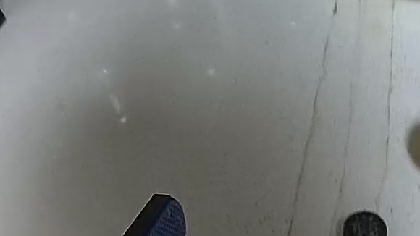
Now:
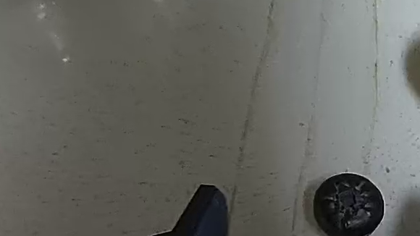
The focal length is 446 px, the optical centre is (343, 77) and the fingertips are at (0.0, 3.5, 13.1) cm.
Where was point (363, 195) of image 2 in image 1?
[373, 223]
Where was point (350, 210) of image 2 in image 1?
[365, 232]
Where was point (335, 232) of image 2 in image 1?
out of view
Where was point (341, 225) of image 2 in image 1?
out of view
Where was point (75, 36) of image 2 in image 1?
[136, 100]
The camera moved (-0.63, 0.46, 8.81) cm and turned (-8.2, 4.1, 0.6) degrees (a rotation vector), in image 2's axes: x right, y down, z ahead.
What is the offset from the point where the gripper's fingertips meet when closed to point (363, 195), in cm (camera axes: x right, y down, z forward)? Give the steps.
Match in image 1: (373, 223)
Lens distortion: too large to triangulate
Estimated depth ~ 13.8 cm
Right of the camera = (x - centre x) * depth / focal length = (363 - 343) * 13.8 / 446 = 0.6 cm
Down from the camera = (y - centre y) * depth / focal length = (195 - 77) * 13.8 / 446 = 3.7 cm
From the fingertips = (right, down, depth) - fingertips = (0.6, 3.7, 13.8) - (0.0, 3.5, 13.1) = (0.6, 0.2, 0.7) cm
Would the fingertips close on that exact spot? maybe
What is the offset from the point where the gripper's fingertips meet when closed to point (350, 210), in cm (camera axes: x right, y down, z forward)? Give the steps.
Match in image 1: (365, 232)
Lens distortion: too large to triangulate
Estimated depth ~ 13.5 cm
Right of the camera ~ 0.2 cm
Down from the camera ~ 4.2 cm
From the fingertips = (right, down, depth) - fingertips = (0.2, 4.2, 13.5) - (0.0, 3.5, 13.1) = (0.2, 0.7, 0.4) cm
Would the fingertips close on that exact spot? yes
